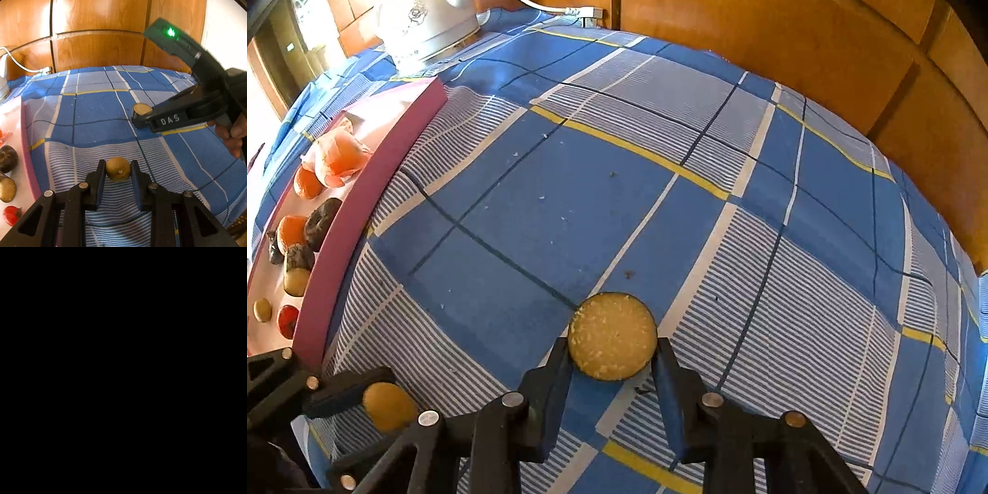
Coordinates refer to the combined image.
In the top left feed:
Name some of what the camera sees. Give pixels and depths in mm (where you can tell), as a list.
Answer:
- red fruit (11, 214)
- blue checked cloth (90, 113): 208 mm
- small round brown fruit (116, 167): 103 mm

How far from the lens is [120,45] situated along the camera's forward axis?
410mm

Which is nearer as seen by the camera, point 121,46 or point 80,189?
point 80,189

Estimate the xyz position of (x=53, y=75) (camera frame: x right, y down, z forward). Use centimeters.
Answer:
(-25.6, -18.5, 34.9)

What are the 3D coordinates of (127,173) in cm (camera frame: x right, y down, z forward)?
(0.4, 4.7, 10.5)

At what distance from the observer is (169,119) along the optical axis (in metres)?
0.10

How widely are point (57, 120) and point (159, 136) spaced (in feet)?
0.58

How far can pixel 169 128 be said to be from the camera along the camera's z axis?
0.10m

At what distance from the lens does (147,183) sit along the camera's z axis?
0.08 metres

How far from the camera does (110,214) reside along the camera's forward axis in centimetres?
8.7

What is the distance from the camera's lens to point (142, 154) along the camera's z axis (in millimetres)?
154

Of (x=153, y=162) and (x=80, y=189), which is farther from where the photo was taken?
(x=153, y=162)

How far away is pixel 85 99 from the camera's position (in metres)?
0.24

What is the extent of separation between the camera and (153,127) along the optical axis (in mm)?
113

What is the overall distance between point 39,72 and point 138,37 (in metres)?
0.44

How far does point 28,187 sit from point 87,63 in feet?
1.55

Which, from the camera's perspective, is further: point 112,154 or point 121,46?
point 121,46

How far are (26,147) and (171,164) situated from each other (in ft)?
0.66
